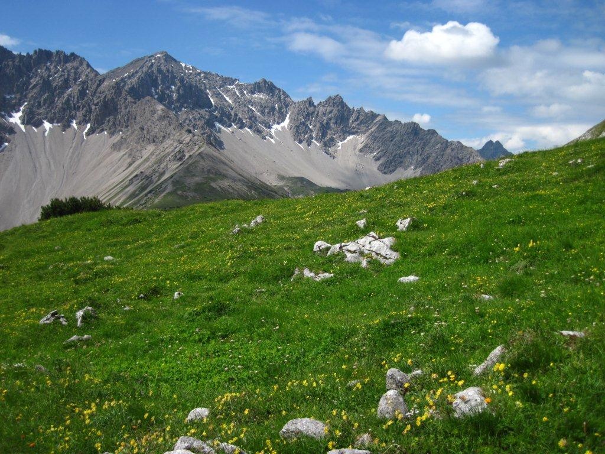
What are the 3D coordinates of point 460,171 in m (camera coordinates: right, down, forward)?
(12.99, -4.59, 33.03)

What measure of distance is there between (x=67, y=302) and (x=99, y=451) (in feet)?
51.0

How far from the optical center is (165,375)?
13.2 metres

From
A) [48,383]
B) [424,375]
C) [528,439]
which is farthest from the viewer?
[48,383]

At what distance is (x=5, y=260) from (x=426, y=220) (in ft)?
102

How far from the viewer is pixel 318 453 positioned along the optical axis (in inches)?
273

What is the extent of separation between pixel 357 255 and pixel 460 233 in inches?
207

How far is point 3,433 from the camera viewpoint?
8.93 metres

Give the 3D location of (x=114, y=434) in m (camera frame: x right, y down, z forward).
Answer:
(-4.32, 4.76, 9.24)

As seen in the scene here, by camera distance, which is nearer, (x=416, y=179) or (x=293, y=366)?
(x=293, y=366)

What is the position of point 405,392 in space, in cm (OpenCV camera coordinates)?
(206, 332, 804)

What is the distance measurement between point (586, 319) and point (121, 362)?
1445cm

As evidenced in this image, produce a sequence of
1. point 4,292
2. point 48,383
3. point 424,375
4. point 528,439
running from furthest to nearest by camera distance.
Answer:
point 4,292 > point 48,383 > point 424,375 > point 528,439

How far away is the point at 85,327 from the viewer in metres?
18.2

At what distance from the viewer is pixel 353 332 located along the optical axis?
13258 millimetres

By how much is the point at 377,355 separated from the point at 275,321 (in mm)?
5880

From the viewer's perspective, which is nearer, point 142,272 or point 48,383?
point 48,383

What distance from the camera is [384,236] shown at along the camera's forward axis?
2211cm

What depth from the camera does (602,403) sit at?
19.6 feet

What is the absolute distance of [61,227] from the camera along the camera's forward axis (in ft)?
130

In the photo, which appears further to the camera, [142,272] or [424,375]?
[142,272]

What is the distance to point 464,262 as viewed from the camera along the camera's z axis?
17750 millimetres

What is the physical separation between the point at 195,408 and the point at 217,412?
48.9 inches
